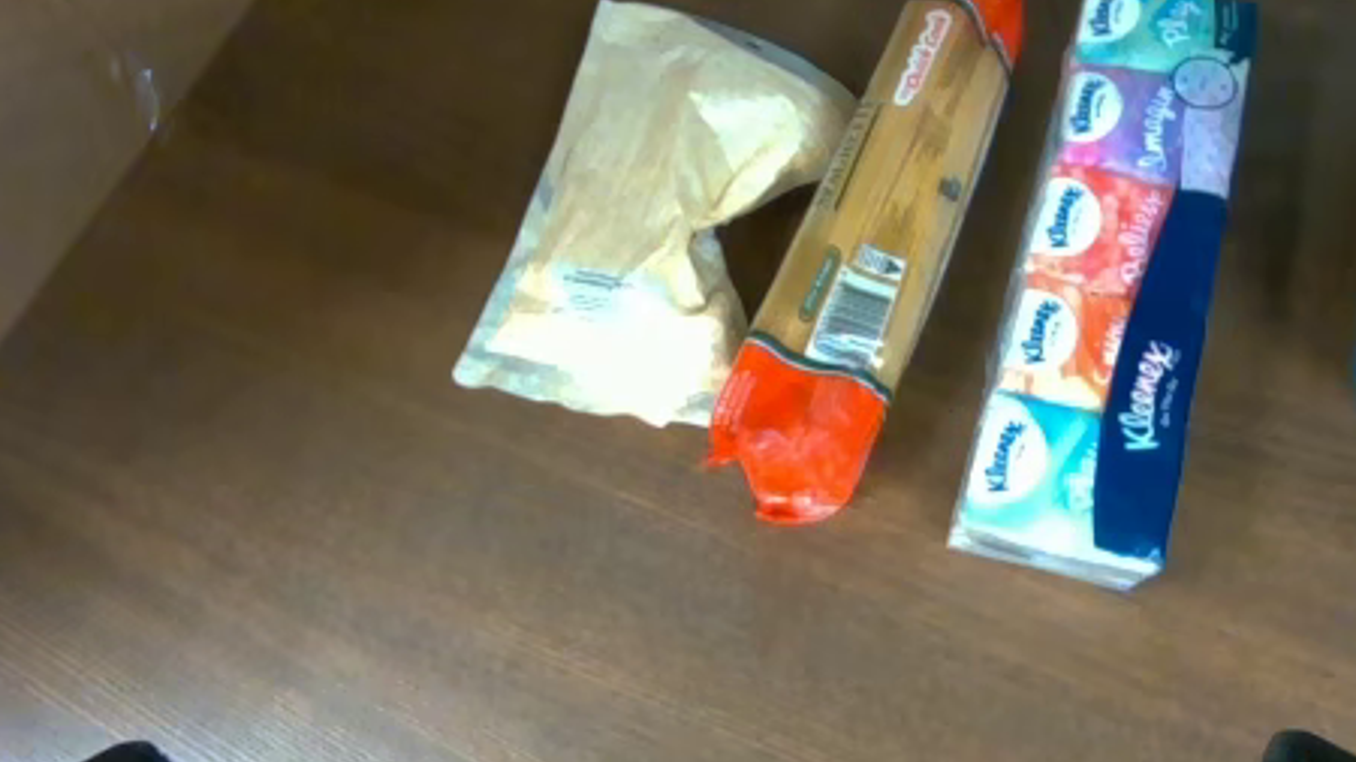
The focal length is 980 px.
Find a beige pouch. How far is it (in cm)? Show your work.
Position in the image: (706, 118)
Endpoints: (586, 410), (735, 32)
Size in the image = sqrt((735 - 586)^2 + (410 - 32)^2) = 406 px
True size ≈ 19.4 cm
Depth = focal length * true size / size in the image = 980 * 19.4 / 406 = 46.8 cm
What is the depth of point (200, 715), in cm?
42.5
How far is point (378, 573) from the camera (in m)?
0.44
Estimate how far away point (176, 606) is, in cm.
44.5
